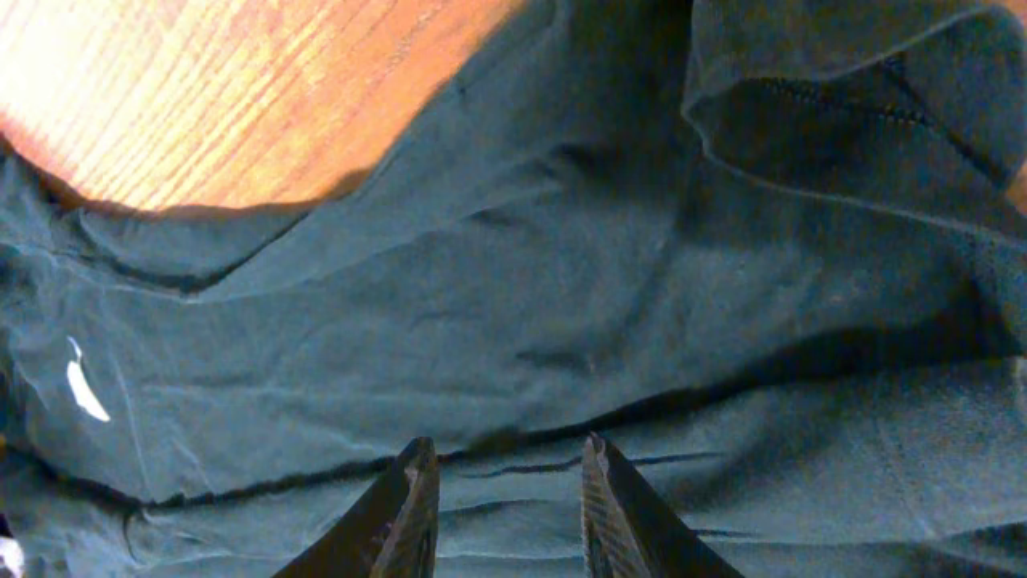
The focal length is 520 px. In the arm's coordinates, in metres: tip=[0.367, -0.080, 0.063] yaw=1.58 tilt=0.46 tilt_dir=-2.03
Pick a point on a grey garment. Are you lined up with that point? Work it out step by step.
Grey garment: at (671, 248)
Spot straight below the gripper: (607, 351)
Offset right in the picture: about 0.016 m
Offset up in the picture: about 0.034 m
Picture right, in the arm's axes = (cos(yaw), sin(yaw)) = (cos(1.58), sin(1.58)) = (-0.009, 1.000)
Picture up, in the arm's axes = (-sin(yaw), cos(yaw)) = (-1.000, -0.009)
Move = offset right * picture right + offset up * picture up = 0.016 * (-0.009, 1.000) + 0.034 * (-1.000, -0.009) = (-0.034, 0.016) m
Target = tip + move = (0.367, -0.080) + (-0.034, 0.016) = (0.333, -0.064) m
Length of the move = sqrt((-0.034)^2 + 0.016^2) = 0.038 m
Lined up (within 0.02 m)? 0.038 >= 0.02, so no
